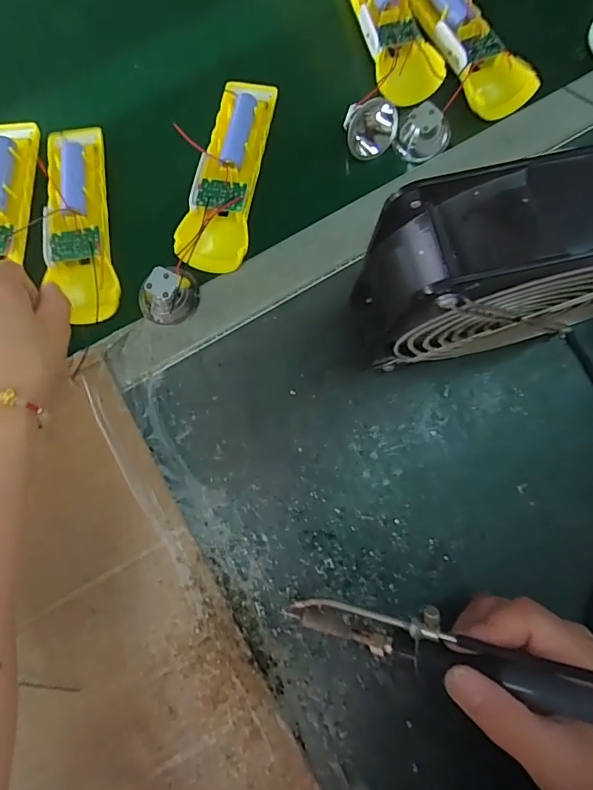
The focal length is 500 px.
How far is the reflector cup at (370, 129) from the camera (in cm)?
39.1
